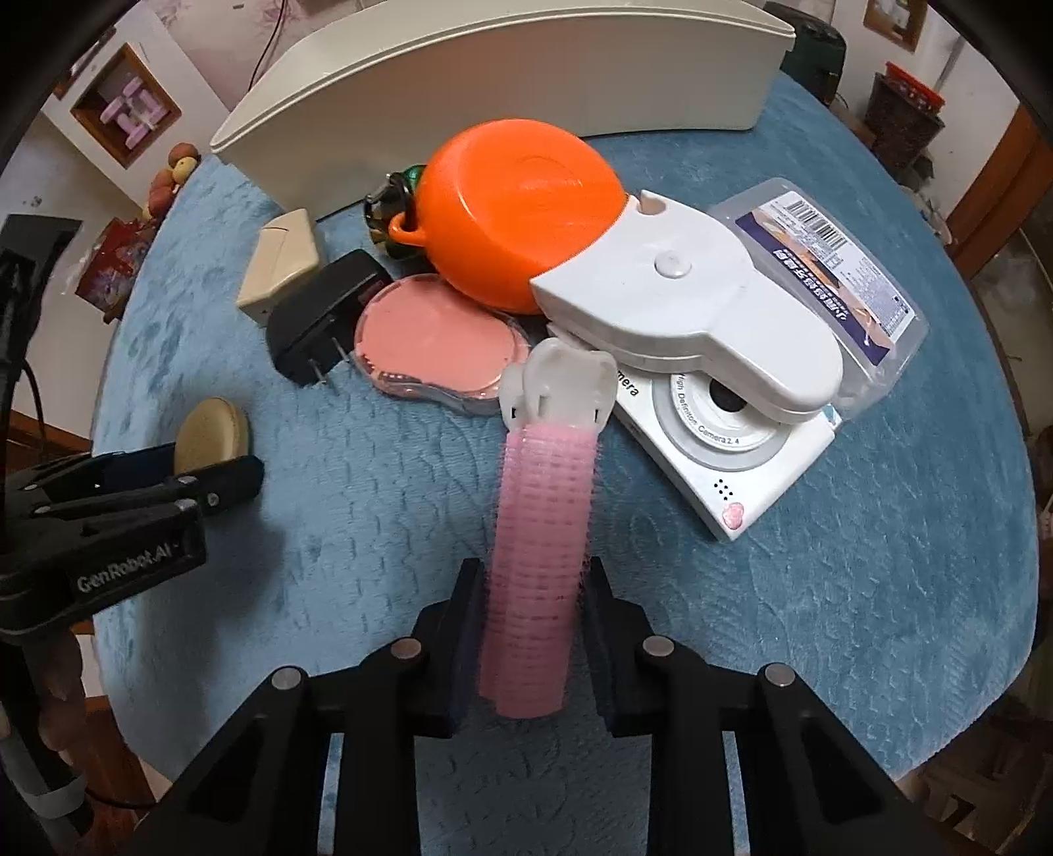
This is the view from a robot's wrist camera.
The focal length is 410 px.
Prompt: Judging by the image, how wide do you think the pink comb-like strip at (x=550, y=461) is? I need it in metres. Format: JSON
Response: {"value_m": 0.024}

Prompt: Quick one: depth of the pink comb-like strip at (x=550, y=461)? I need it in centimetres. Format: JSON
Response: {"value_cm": 10.3}

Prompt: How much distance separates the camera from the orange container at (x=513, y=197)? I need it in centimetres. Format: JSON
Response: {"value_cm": 9.9}

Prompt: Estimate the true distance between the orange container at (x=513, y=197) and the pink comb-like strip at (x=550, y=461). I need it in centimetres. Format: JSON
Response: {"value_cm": 7.7}

